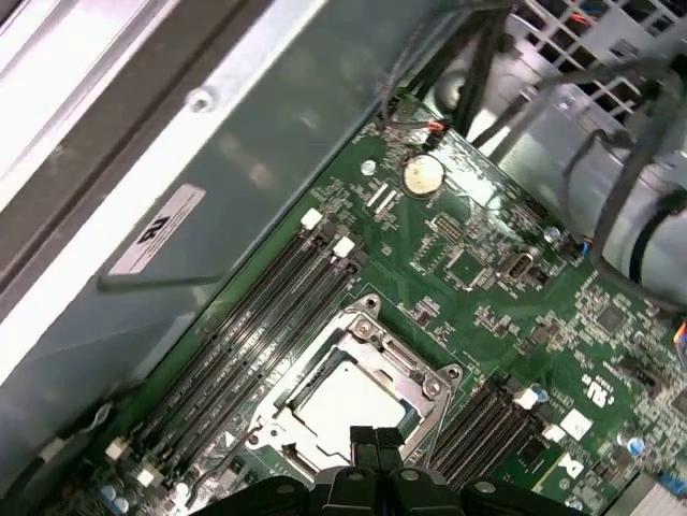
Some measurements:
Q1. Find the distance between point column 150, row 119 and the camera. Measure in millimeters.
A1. 72 millimeters

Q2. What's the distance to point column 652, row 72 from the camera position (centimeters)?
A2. 16.6 centimeters

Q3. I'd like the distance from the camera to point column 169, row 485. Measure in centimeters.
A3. 20.6 centimeters

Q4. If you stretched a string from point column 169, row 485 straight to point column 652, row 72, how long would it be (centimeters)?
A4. 28.0 centimeters

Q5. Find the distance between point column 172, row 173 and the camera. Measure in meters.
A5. 0.073 meters

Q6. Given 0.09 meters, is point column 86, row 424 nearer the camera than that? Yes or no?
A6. No

